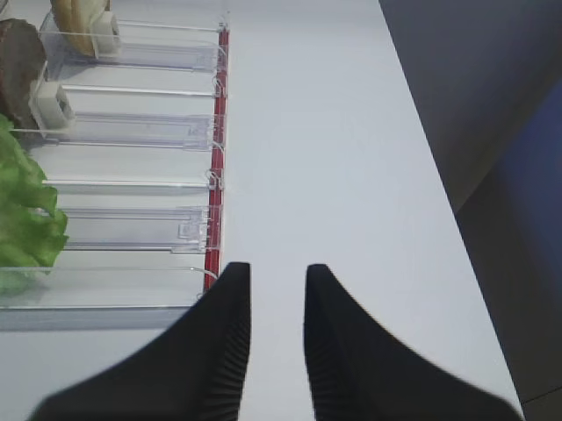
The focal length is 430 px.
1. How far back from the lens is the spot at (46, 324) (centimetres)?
27.8 centimetres
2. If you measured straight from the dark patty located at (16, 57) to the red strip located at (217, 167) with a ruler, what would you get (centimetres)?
16.7 centimetres
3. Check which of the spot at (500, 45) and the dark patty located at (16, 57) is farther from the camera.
The spot at (500, 45)
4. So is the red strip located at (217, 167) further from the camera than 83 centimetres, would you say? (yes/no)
No
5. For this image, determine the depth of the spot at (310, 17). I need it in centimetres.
53.5 centimetres
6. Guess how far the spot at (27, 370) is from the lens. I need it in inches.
10.3 inches
